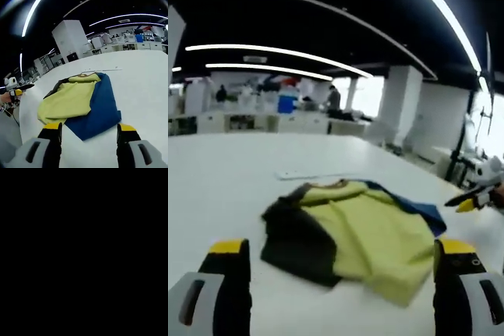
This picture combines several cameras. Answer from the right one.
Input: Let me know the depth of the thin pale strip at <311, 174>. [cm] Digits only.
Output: 51.7
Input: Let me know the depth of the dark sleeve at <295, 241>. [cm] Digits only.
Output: 23.5
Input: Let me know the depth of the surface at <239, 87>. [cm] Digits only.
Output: 472.3
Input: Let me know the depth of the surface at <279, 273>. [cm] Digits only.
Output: 18.9
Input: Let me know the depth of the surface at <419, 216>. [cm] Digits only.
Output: 36.1
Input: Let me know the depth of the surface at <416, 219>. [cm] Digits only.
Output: 34.9
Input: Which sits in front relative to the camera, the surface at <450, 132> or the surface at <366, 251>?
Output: surface at <366, 251>
